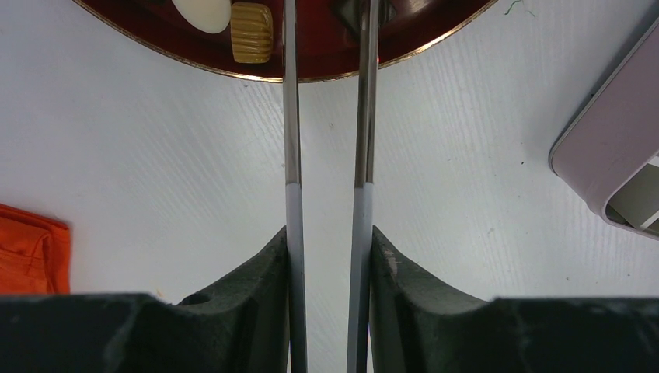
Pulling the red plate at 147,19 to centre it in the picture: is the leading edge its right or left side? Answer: right
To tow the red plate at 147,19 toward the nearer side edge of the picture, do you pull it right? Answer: no
